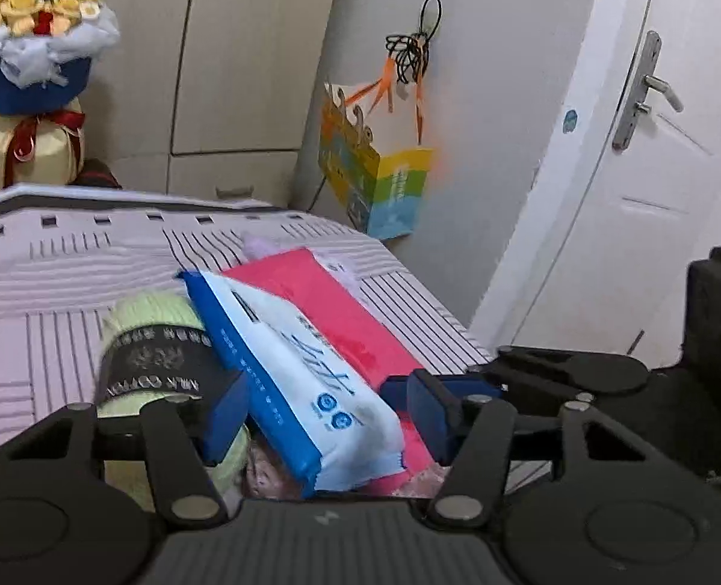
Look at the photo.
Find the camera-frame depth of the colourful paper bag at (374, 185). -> 72.1 cm
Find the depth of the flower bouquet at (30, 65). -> 41.5 cm
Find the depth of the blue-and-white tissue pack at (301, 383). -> 17.8 cm
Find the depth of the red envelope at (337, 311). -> 29.0 cm
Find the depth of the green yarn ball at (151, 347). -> 17.9 cm
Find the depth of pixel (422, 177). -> 75.4 cm
